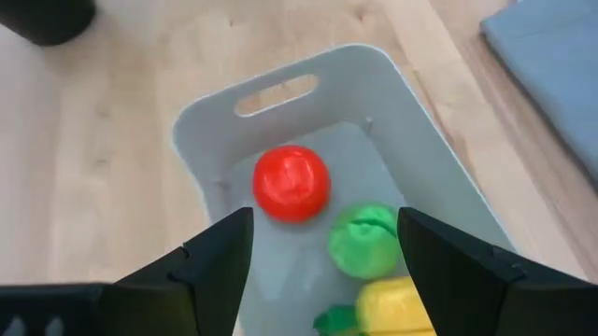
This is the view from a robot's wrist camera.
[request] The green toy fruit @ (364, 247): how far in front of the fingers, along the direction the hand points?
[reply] Approximately 4.5 centimetres
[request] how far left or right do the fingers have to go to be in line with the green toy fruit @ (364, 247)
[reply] 2.5 centimetres to the right
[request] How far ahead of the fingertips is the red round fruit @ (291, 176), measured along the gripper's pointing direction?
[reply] Approximately 8.4 centimetres
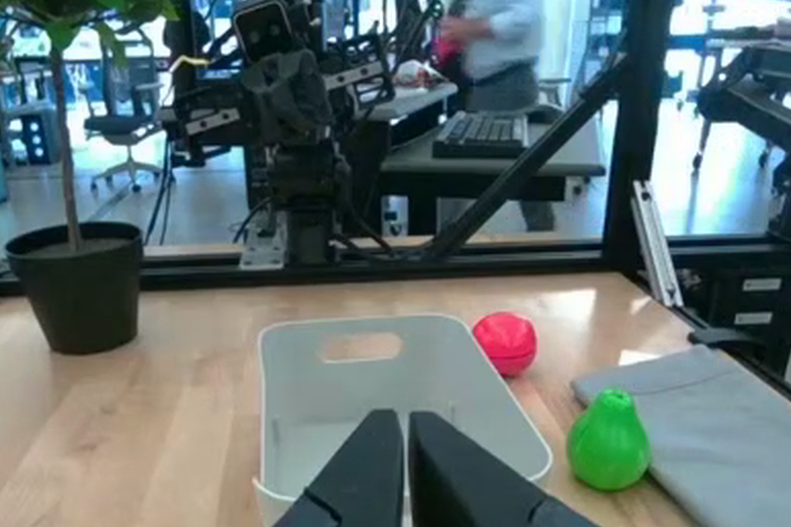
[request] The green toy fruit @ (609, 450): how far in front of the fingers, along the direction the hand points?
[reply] Approximately 24.4 centimetres
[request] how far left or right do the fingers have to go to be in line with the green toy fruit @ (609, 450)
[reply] 14.2 centimetres to the right
